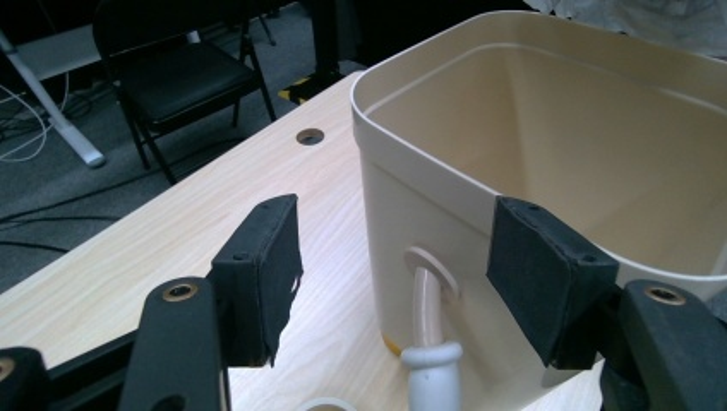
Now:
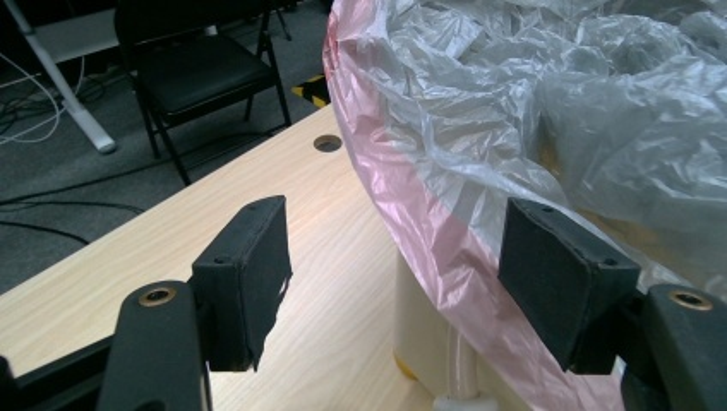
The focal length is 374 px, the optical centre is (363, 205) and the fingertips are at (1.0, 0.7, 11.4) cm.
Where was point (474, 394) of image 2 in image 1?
[439, 341]
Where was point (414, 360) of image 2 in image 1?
[395, 333]
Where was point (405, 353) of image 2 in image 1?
[390, 329]
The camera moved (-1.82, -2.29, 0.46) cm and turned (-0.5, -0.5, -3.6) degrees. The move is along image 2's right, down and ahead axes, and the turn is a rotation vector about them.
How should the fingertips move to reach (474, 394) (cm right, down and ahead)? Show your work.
Same point in image 1: (439, 341)
Lens distortion: small
Corrected for the turn = (439, 341) rotated by (0.5, 0.5, 3.6) degrees = (434, 342)
Shift in y = 342 - 394 = -52 px
Pixels from centre = 342 - 205 = 137 px
Depth = (focal length * move down - pixels from centre * move ahead) / shift = (374 * (-2.29) - 137 * 0.46) / (-52) = (-856.46 - 63.02) / (-52) = -919.48 / (-52) = 17.7 cm
Right of the camera ≈ 5.3 cm
Down from the camera ≈ 9.1 cm
From the fingertips = (right, down, depth) - fingertips = (5.3, 9.1, 17.7) - (1.0, 0.7, 11.4) = (4.3, 8.4, 6.3) cm
Would closing now pinch that exact spot? no
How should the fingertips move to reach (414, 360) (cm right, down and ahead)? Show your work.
Same point in image 1: (395, 333)
Lens distortion: small
Corrected for the turn = (395, 333) rotated by (0.5, 0.5, 3.6) degrees = (390, 331)
Shift in y = 331 - 360 = -29 px
Pixels from centre = 331 - 205 = 126 px
Depth = (focal length * move down - pixels from centre * move ahead) / shift = (374 * (-2.29) - 126 * 0.46) / (-29) = (-856.46 - 57.96) / (-29) = -914.42 / (-29) = 31.5 cm
Right of the camera = (x - centre x) * depth / focal length = (414 - 363) * 31.5 / 374 = 4.3 cm
Down from the camera = (y - centre y) * depth / focal length = (360 - 205) * 31.5 / 374 = 13.1 cm
From the fingertips = (right, down, depth) - fingertips = (4.3, 13.1, 31.5) - (1.0, 0.7, 11.4) = (3.3, 12.4, 20.1) cm
Would closing now pinch that exact spot? no
